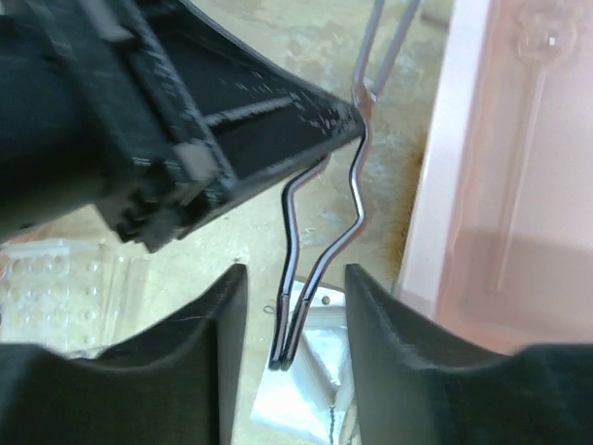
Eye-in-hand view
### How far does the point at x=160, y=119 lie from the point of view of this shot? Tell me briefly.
Depth: 11.4 cm.

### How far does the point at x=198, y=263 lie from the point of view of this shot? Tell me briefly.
Depth: 31.1 cm.

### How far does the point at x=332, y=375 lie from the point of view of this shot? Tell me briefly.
Depth: 26.8 cm.

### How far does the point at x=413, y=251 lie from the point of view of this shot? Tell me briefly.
Depth: 13.1 cm.

